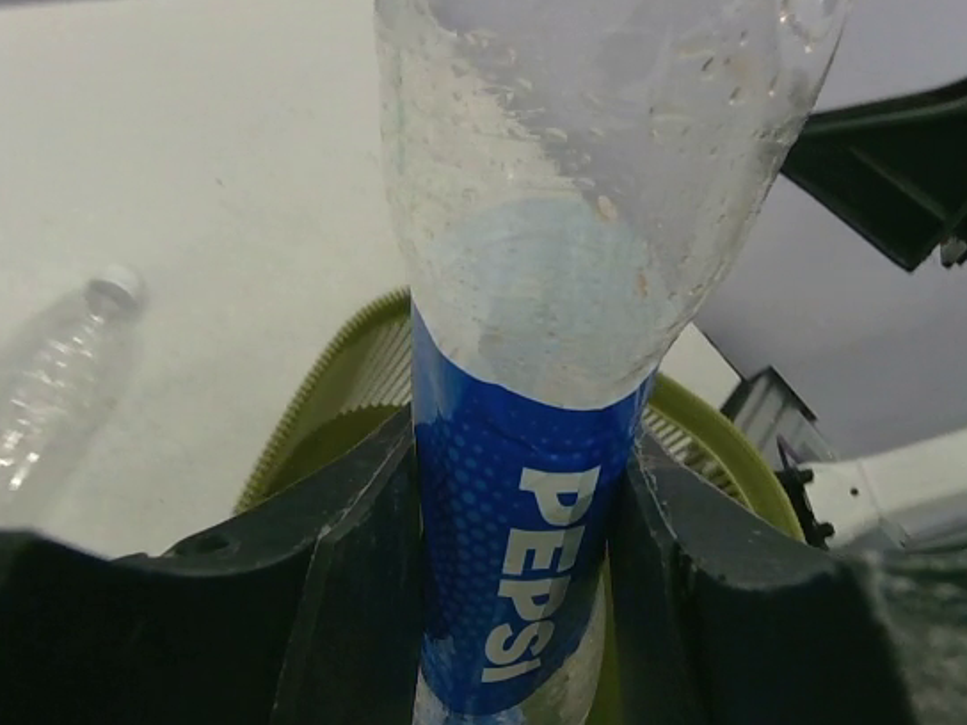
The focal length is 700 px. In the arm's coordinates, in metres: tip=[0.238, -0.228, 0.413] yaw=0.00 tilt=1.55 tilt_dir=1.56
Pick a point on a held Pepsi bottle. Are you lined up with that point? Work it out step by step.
Held Pepsi bottle: pixel (523, 558)
Where the gripper would land if it went straight down: (195, 699)
Offset right in the image ≈ -0.007 m (measured in the arm's xy plane; from this camera angle, the point appears right of the landing spot)
Offset up in the image ≈ -0.037 m (measured in the arm's xy plane; from this camera angle, the point appears above the landing spot)
Image right, in the arm's axes = (cos(yaw), sin(yaw)) = (cos(0.00), sin(0.00)) = (1.000, 0.000)
Image up, in the arm's axes = (-sin(yaw), cos(yaw)) = (0.000, 1.000)
Move = offset right × image right + offset up × image up = -0.007 × (1.000, 0.000) + (-0.037) × (0.000, 1.000) = (-0.007, -0.037) m
New position = tip + move = (0.238, -0.228) + (-0.007, -0.037) = (0.231, -0.265) m
Distance to move = √((-0.007)² + (-0.037)²) = 0.038 m
Lined up (within 0.02 m)? 0.038 ≥ 0.02, so no
